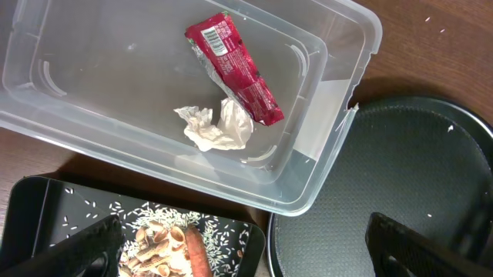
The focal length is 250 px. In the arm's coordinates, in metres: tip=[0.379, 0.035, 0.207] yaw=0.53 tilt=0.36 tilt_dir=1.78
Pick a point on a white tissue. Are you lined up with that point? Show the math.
White tissue: pixel (226, 137)
Going straight down, the gripper lands at: (226, 150)
Offset right in the image ≈ 0.000 m
Offset up in the image ≈ 0.014 m
Image right, in the arm's axes = (cos(yaw), sin(yaw)) = (cos(0.53), sin(0.53)) = (0.863, 0.506)
Image up, in the arm's axes = (-sin(yaw), cos(yaw)) = (-0.506, 0.863)
Move = offset right · image right + offset up · image up = 0.000 · (0.863, 0.506) + 0.014 · (-0.506, 0.863) = (-0.007, 0.012) m
New position = tip + move = (0.379, 0.035) + (-0.007, 0.012) = (0.372, 0.047) m
Distance to move = √((-0.007)² + 0.012²) = 0.014 m
Lined up (within 0.02 m)? 0.014 < 0.02, so yes
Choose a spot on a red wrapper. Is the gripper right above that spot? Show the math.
Red wrapper: pixel (212, 35)
Going straight down, the gripper lands at: (226, 150)
Offset right in the image ≈ -0.014 m
Offset up in the image ≈ 0.124 m
Image right, in the arm's axes = (cos(yaw), sin(yaw)) = (cos(0.53), sin(0.53)) = (0.863, 0.506)
Image up, in the arm's axes = (-sin(yaw), cos(yaw)) = (-0.506, 0.863)
Move = offset right · image right + offset up · image up = -0.014 · (0.863, 0.506) + 0.124 · (-0.506, 0.863) = (-0.075, 0.100) m
New position = tip + move = (0.379, 0.035) + (-0.075, 0.100) = (0.304, 0.135) m
Distance to move = √((-0.075)² + 0.100²) = 0.125 m
Lined up (within 0.02 m)? 0.125 ≥ 0.02, so no
